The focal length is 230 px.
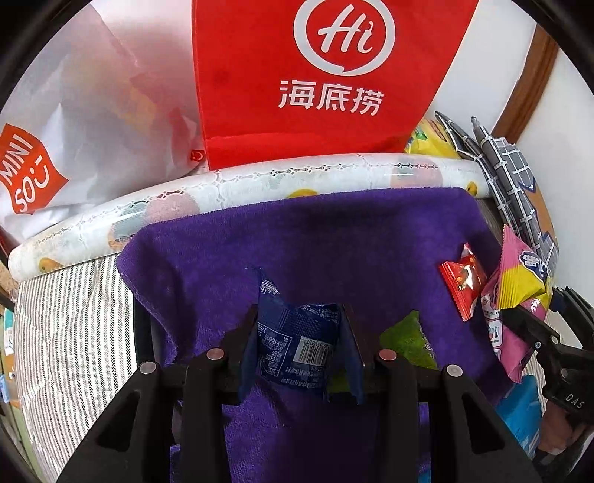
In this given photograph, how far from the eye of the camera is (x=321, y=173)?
0.170 m

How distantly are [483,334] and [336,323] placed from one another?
0.563 ft

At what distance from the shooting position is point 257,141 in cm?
18.5

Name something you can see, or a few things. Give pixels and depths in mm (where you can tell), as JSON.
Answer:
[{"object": "white plastic bag", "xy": [74, 123]}, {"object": "patterned roll", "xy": [260, 182], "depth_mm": 157}, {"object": "red paper bag", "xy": [316, 82], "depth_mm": 146}, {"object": "dark blue snack packet", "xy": [293, 334], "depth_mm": 94}, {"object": "small red snack packet", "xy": [463, 279], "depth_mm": 163}, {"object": "purple towel", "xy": [334, 238], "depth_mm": 184}]

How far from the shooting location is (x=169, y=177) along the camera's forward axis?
183 mm

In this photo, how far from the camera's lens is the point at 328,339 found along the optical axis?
100 millimetres

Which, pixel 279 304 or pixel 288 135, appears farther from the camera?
pixel 288 135

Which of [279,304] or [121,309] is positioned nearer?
[279,304]

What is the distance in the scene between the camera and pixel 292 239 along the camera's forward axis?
17.5 cm

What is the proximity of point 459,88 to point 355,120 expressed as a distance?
34.2cm

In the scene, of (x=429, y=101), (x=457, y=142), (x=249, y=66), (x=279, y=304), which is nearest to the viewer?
(x=279, y=304)

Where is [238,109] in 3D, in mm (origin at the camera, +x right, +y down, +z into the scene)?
(-51, -116, 154)

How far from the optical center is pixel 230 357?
0.235ft

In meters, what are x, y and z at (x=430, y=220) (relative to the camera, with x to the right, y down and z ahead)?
(0.136, -0.035, 0.213)

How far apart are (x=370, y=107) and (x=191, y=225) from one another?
0.184 m

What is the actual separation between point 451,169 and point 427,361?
0.235 meters

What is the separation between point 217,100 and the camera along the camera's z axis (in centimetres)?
14.0

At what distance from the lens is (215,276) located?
15.4 cm
